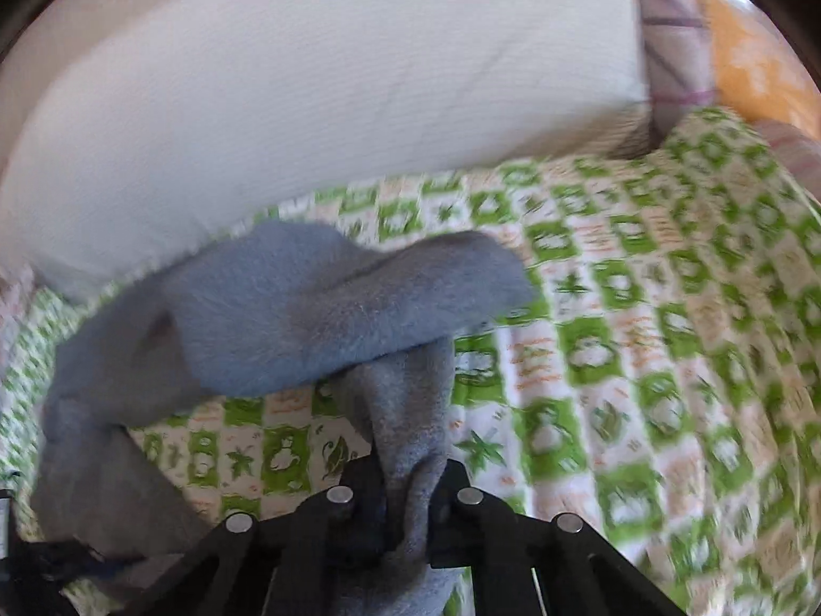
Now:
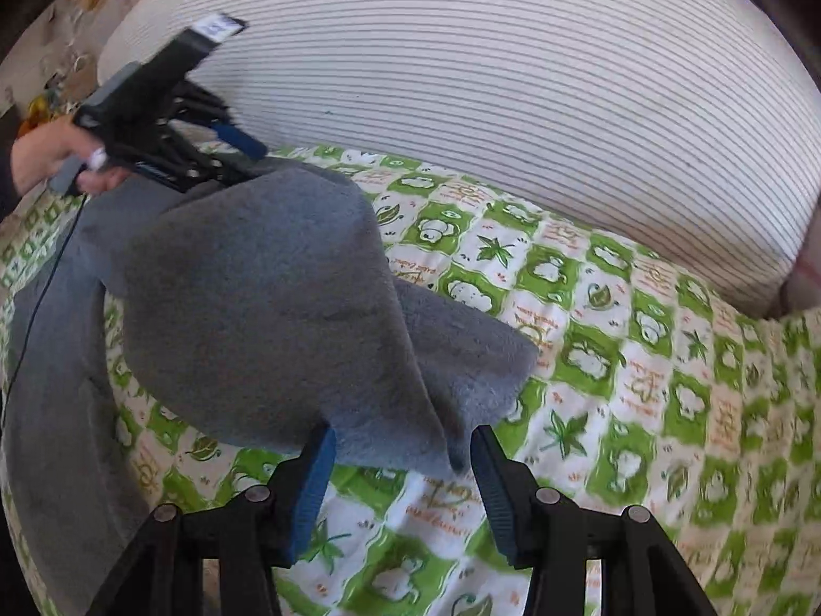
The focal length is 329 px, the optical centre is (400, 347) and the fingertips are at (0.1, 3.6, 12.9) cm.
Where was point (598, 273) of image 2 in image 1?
[519, 190]
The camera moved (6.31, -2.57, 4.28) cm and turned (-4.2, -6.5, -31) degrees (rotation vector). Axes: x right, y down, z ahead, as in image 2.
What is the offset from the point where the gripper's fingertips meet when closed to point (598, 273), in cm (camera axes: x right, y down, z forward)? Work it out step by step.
In image 1: (519, 190)
Lens distortion: too large to triangulate
Depth ≈ 18.9 cm
Right of the camera ≈ 13.4 cm
Down from the camera ≈ -5.0 cm
From the fingertips = (right, down, depth) − fingertips = (13.4, -5.0, 18.9) − (0.1, 3.6, 12.9) = (13.3, -8.6, 6.0) cm
Would the fingertips close on that exact spot? no
